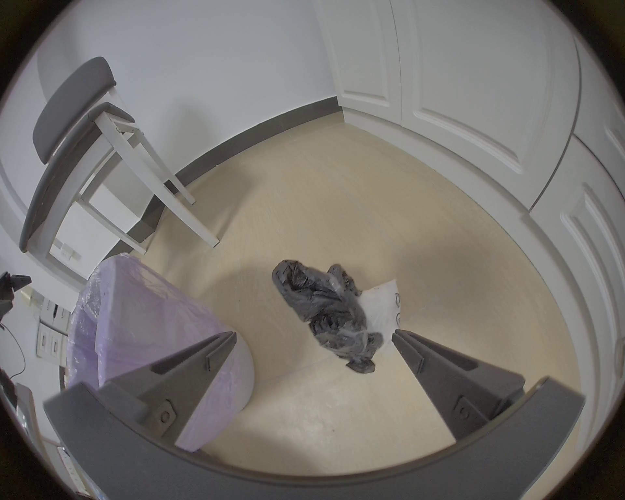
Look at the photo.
The estimated depth of point (x=292, y=223) from the camera is 0.40 m.
The photo places point (x=371, y=224) at a depth of 0.34 m.
The straight-line distance between point (x=436, y=120) and point (x=410, y=261) is 0.34 m.
